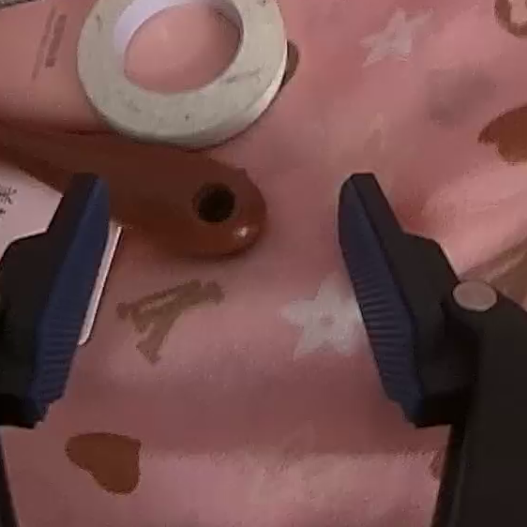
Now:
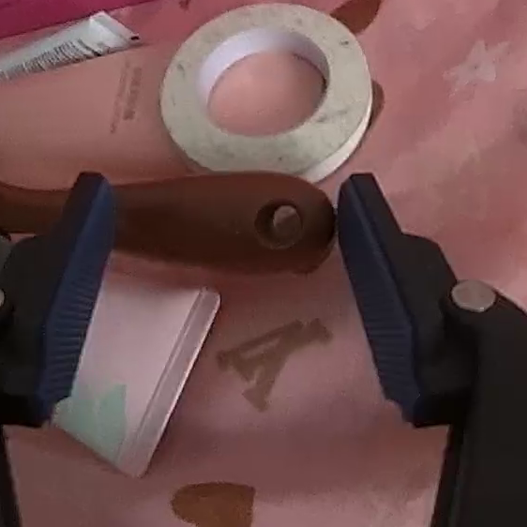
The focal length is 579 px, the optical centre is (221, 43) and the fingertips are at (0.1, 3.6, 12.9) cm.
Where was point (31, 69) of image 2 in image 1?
out of view
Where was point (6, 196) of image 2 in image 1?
out of view
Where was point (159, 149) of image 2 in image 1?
[74, 101]
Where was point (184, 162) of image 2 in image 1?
[96, 115]
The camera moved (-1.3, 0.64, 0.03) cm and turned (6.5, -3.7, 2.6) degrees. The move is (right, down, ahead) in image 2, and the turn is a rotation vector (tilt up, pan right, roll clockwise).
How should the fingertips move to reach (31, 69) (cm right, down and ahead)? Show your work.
Match in image 1: out of view, so can't triangulate
Depth by eye ≈ 22.0 cm
Right of the camera ≈ -7.5 cm
Down from the camera ≈ 1.1 cm
From the fingertips = (right, down, depth) − fingertips = (-7.5, 1.1, 22.0) − (0.1, 3.6, 12.9) = (-7.6, -2.5, 9.1) cm
Between the fingers? no
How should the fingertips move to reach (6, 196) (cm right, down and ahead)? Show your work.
Match in image 1: out of view, so can't triangulate
Depth by eye ≈ 14.5 cm
Right of the camera ≈ -5.8 cm
Down from the camera ≈ 4.1 cm
From the fingertips = (right, down, depth) − fingertips = (-5.8, 4.1, 14.5) − (0.1, 3.6, 12.9) = (-5.9, 0.5, 1.6) cm
Between the fingers? no
